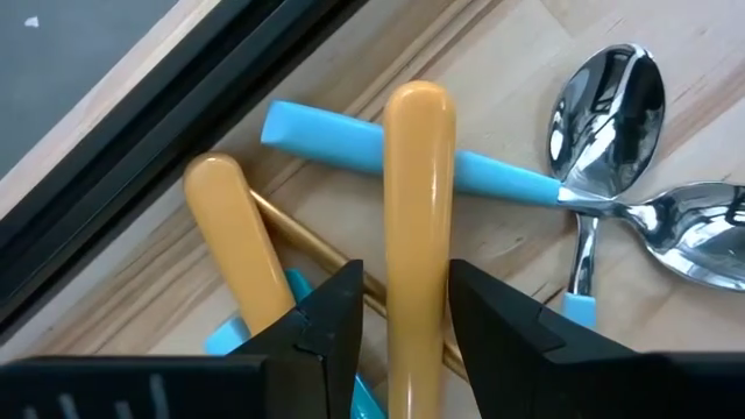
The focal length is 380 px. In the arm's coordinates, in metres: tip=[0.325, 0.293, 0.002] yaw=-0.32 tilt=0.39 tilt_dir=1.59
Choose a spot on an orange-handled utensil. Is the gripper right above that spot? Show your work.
Orange-handled utensil: at (416, 210)
Where the gripper would land: (409, 278)
Offset right in the picture ≈ 0.002 m
Offset up in the picture ≈ 0.020 m
Picture right, in the arm's axes = (cos(yaw), sin(yaw)) = (cos(-0.32), sin(-0.32)) = (0.949, -0.315)
Picture up, in the arm's axes = (-sin(yaw), cos(yaw)) = (0.315, 0.949)
Move = offset right * picture right + offset up * picture up = 0.002 * (0.949, -0.315) + 0.020 * (0.315, 0.949) = (0.008, 0.018) m
New position = tip + move = (0.325, 0.293) + (0.008, 0.018) = (0.333, 0.311) m
Distance to move = sqrt(0.008^2 + 0.018^2) = 0.01970 m
Lined up (within 0.02 m)? 0.01970 < 0.02, so yes
